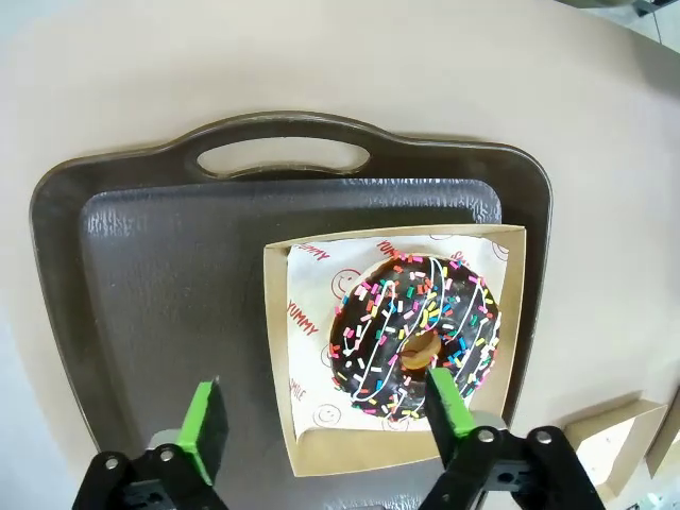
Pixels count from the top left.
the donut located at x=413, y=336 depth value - 7.1 inches
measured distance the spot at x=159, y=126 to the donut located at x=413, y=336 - 6.7 inches
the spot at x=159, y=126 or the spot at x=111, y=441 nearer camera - the spot at x=159, y=126
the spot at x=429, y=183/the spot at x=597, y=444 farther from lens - the spot at x=597, y=444
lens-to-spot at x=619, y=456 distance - 12.1 inches
